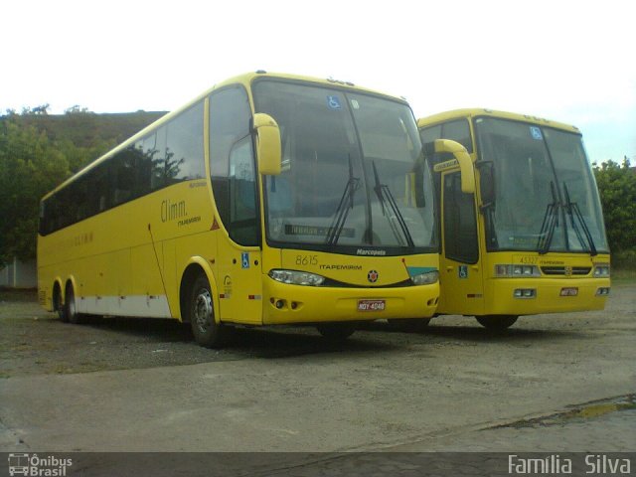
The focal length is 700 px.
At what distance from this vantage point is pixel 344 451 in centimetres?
479

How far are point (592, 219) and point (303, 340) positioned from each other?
17.0ft

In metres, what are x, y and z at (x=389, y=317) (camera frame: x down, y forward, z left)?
(1.02, 9.05, -0.91)

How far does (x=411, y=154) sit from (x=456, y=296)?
2.70 metres

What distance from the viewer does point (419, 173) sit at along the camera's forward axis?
9.88 meters

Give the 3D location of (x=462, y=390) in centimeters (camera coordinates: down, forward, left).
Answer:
(147, 685, -141)

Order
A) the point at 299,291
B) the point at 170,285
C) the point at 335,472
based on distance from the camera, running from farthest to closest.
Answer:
the point at 170,285, the point at 299,291, the point at 335,472

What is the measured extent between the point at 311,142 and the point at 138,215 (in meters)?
5.03

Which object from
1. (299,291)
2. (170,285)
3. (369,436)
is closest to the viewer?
(369,436)

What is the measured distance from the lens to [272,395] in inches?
262

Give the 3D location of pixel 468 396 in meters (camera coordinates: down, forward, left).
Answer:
(1.47, 6.57, -1.41)

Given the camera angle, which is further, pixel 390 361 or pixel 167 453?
pixel 390 361

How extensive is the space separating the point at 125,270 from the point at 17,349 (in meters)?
3.36

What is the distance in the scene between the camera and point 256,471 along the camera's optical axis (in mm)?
4355

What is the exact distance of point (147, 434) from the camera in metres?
5.25

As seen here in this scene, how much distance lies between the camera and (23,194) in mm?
32812

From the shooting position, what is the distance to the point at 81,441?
5.07m

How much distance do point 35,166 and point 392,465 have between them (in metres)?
32.7

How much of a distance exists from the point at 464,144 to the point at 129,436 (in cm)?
776

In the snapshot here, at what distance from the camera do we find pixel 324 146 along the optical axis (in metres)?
9.12

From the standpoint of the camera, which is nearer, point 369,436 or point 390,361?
point 369,436

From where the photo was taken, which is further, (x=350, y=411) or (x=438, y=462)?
(x=350, y=411)

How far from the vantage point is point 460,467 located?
4305mm
